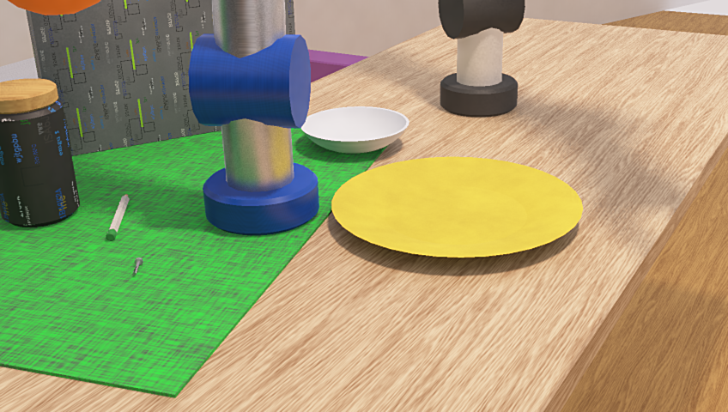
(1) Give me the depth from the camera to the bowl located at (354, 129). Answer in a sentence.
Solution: The depth is 1043 millimeters.
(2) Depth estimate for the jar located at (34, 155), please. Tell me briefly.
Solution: Close to 796 millimeters.
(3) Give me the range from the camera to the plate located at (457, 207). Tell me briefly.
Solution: Somewhere near 839 millimeters.
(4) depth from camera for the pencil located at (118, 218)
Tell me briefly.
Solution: Depth: 822 millimeters.
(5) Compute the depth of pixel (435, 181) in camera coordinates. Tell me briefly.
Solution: Roughly 892 millimeters.
